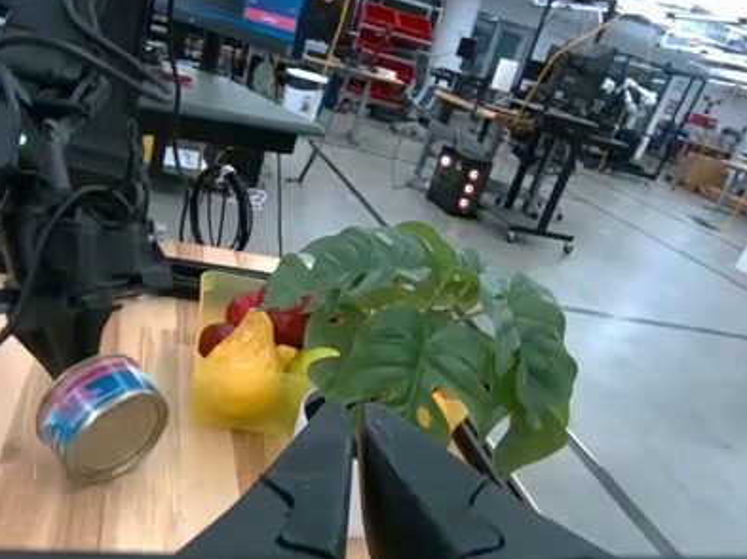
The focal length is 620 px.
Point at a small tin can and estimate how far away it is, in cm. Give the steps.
Location: (101, 413)
Edges: (56, 454), (148, 378)
Size in pixels = √((148 − 56)² + (454 − 378)²) = 119 px
Real size ≈ 7.7 cm
Distance from the camera = focal length × real size / size in pixels = 620 × 7.7 / 119 = 40.1 cm
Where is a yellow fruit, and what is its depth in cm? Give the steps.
Location: (238, 377)
Edges: (213, 407), (273, 344)
Size in pixels = √((273 − 213)² + (407 − 344)²) = 87 px
Real size ≈ 7.5 cm
Distance from the camera = focal length × real size / size in pixels = 620 × 7.5 / 87 = 53.4 cm
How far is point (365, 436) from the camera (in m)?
0.092
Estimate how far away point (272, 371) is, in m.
0.530
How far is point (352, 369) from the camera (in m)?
0.341
